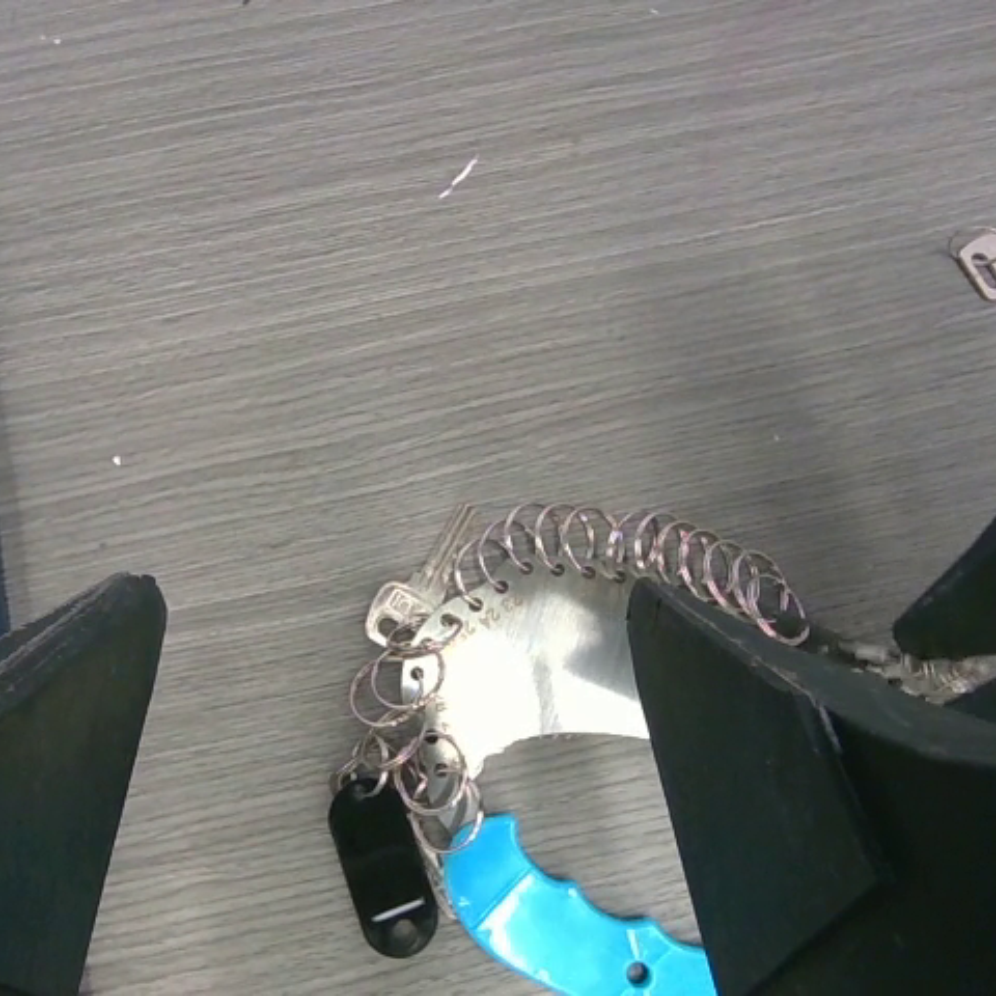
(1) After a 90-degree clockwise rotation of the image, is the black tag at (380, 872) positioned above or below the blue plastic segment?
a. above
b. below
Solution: a. above
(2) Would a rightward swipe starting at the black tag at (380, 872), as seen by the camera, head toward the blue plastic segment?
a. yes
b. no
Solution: a. yes
